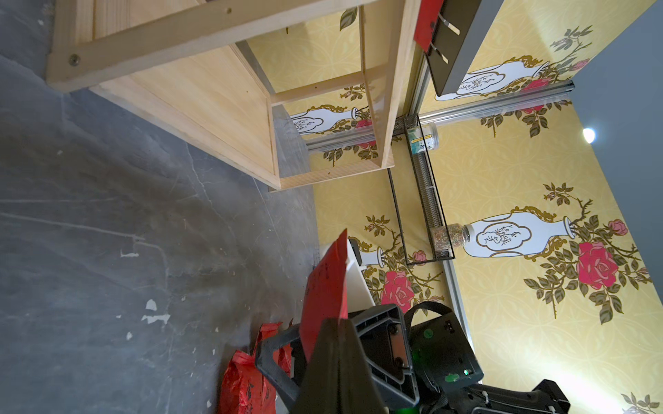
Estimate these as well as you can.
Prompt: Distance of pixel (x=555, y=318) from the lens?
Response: ~677 millimetres

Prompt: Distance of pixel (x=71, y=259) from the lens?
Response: ~131 millimetres

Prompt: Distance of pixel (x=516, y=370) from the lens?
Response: ~664 millimetres

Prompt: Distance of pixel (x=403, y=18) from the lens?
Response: ~128 millimetres

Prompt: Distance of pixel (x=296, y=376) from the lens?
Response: ~192 millimetres

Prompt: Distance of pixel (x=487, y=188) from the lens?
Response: ~791 millimetres

